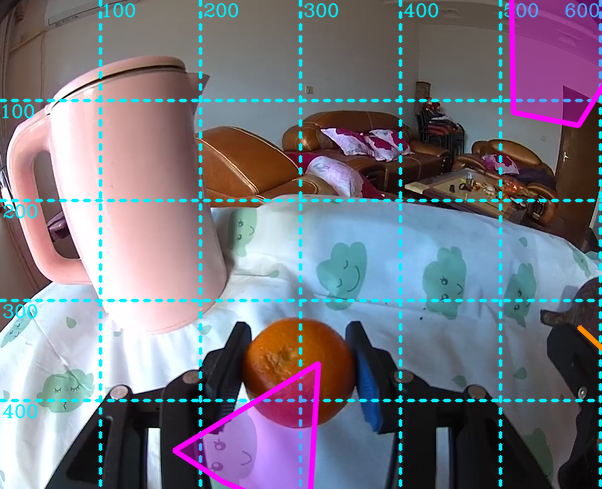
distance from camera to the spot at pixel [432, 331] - 18 cm.
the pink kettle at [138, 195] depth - 15 cm.
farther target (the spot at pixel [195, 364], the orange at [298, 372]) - The spot at pixel [195, 364].
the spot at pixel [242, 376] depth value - 9 cm.
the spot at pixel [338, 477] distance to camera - 9 cm.
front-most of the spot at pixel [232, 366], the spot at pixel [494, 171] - The spot at pixel [232, 366].
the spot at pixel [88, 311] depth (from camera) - 19 cm.
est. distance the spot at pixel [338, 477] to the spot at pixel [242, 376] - 9 cm.
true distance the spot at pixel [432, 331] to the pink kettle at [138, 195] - 24 cm.
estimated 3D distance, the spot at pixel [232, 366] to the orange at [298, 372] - 2 cm.
